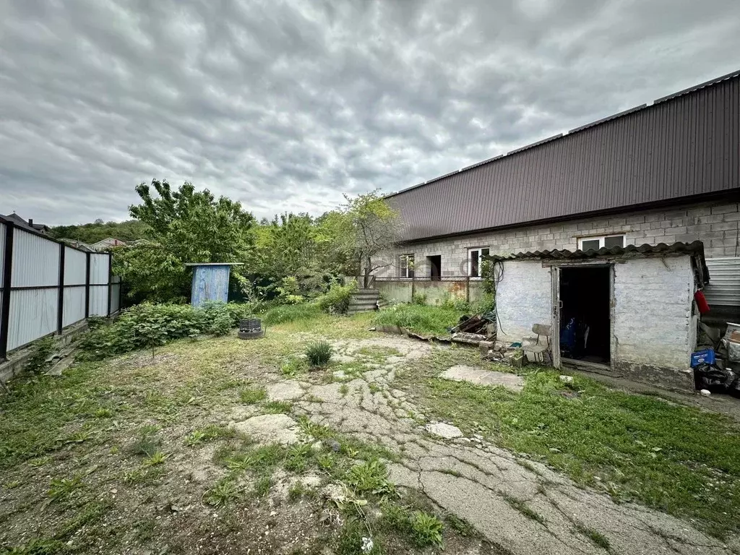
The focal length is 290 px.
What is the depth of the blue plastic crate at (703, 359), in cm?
436.3
